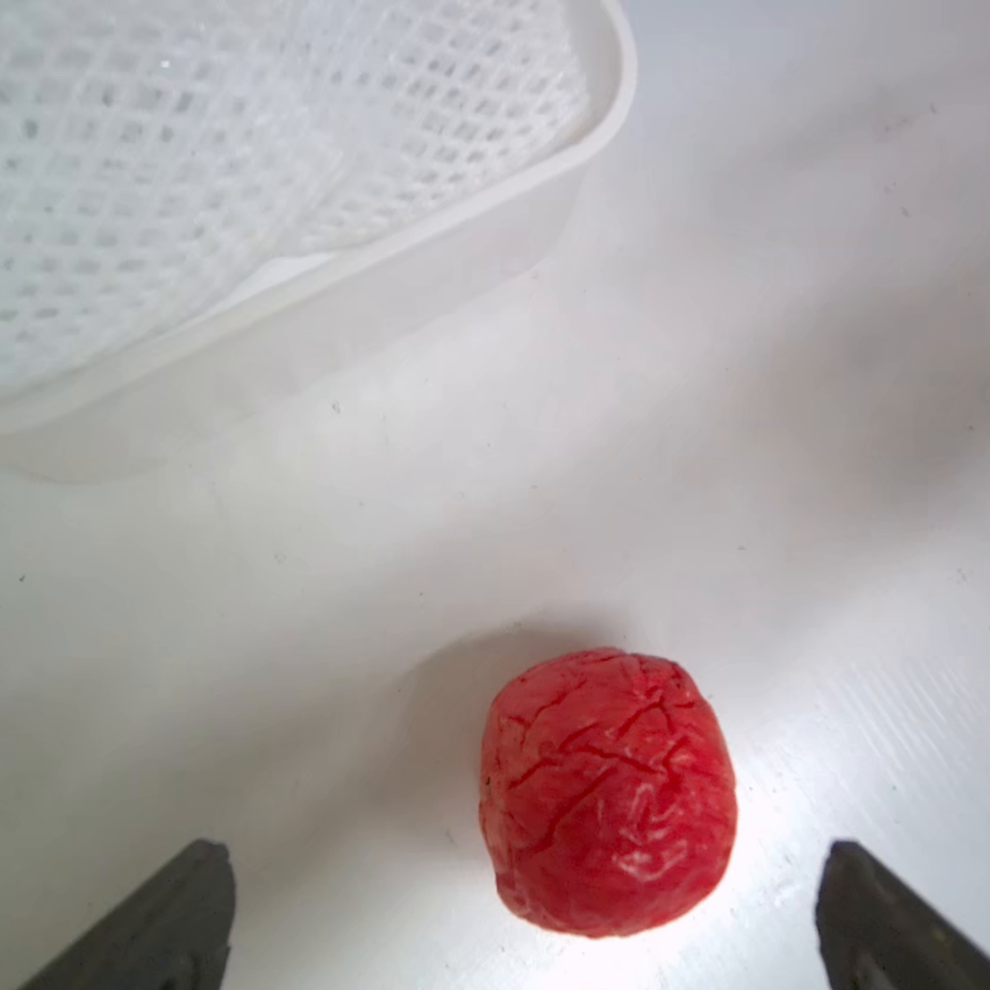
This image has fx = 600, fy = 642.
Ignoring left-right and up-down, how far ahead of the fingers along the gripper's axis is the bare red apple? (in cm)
Roughly 3.8 centimeters
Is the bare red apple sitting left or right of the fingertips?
Right
